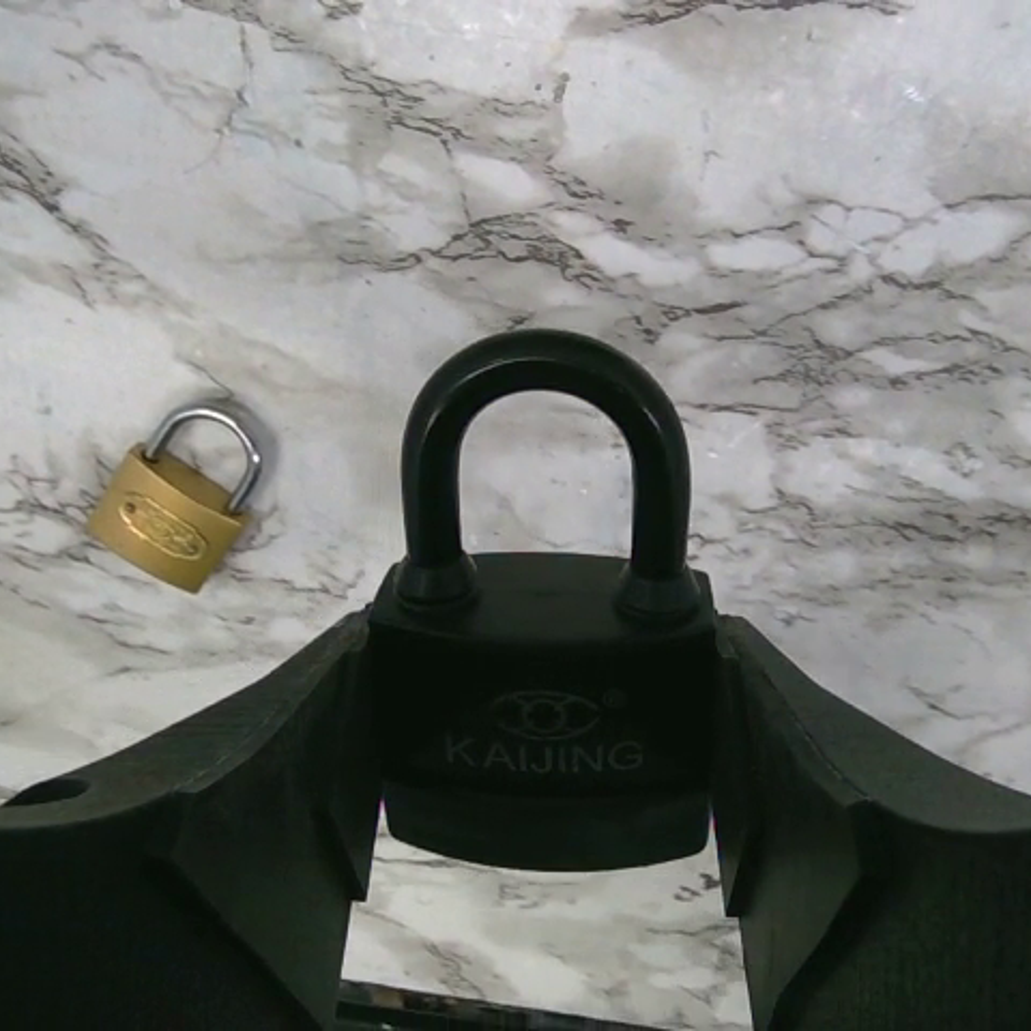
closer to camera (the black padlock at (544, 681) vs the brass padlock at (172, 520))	the black padlock
